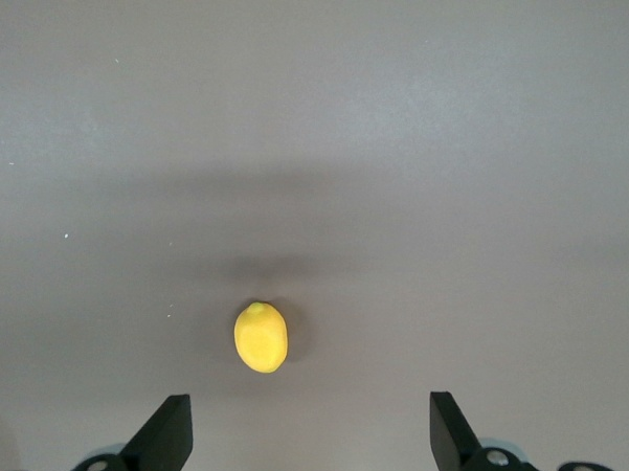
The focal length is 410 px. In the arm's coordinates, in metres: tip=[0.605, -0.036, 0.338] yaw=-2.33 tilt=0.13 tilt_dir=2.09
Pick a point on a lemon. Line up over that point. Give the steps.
Lemon: pixel (261, 336)
Going straight down, the gripper lands at: (336, 234)
Gap right in the picture ≈ -0.090 m
Gap up in the picture ≈ -0.114 m
Picture right, in the arm's axes = (cos(yaw), sin(yaw)) = (cos(-2.33), sin(-2.33)) = (-0.688, -0.725)
Picture up, in the arm's axes = (-sin(yaw), cos(yaw)) = (0.725, -0.688)
Move = gap right · picture right + gap up · picture up = -0.090 · (-0.688, -0.725) + (-0.114) · (0.725, -0.688) = (-0.021, 0.144) m
Target = tip + move = (0.605, -0.036) + (-0.021, 0.144) = (0.584, 0.108) m
Length of the move = √((-0.021)² + 0.144²) = 0.146 m
Lined up before the move (within 0.02 m)? 0.146 ≥ 0.02, so no
